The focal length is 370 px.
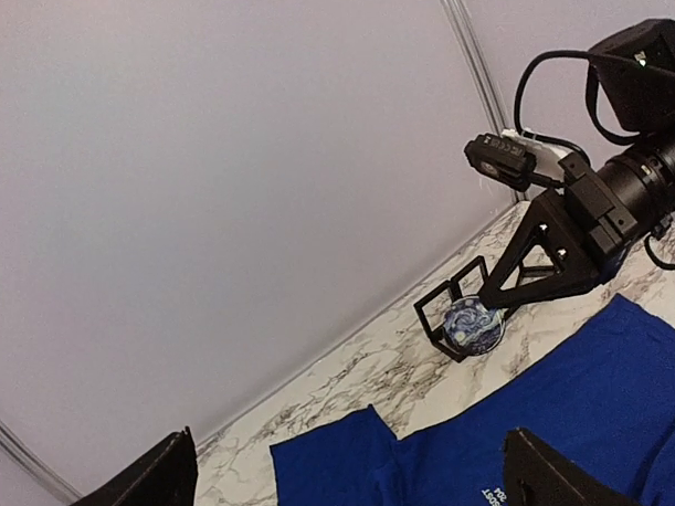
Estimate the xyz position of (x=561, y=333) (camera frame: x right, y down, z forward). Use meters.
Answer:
(0.310, 0.109, 0.443)

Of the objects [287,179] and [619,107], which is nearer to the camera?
[619,107]

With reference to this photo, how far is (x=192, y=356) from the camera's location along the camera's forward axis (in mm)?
584

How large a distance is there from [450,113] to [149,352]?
0.74m

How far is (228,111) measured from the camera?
548 mm

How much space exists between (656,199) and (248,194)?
541mm

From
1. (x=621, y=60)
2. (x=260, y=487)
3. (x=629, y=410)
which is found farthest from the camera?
(x=260, y=487)

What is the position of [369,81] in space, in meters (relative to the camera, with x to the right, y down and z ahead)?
(0.058, -0.319, 0.642)

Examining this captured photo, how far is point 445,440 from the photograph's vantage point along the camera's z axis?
1.280 feet

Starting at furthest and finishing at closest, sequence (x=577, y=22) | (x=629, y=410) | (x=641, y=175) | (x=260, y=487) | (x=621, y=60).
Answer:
(x=577, y=22) → (x=260, y=487) → (x=629, y=410) → (x=641, y=175) → (x=621, y=60)

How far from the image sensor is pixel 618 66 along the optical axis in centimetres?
16.1

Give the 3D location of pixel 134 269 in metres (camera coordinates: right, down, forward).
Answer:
(-0.318, 0.023, 0.524)

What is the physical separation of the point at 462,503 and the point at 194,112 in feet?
2.07

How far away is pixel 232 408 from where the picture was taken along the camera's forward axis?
0.63 meters

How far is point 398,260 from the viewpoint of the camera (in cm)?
73.0

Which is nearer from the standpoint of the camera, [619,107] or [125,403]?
[619,107]

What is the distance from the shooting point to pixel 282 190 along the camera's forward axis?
24.02 inches

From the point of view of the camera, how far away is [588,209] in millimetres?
177

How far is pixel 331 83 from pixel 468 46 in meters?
0.35

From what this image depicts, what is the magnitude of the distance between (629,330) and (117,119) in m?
0.78

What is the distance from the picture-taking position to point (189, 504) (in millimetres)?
84

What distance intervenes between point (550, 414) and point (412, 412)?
0.600 feet

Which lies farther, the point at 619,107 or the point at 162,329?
the point at 162,329
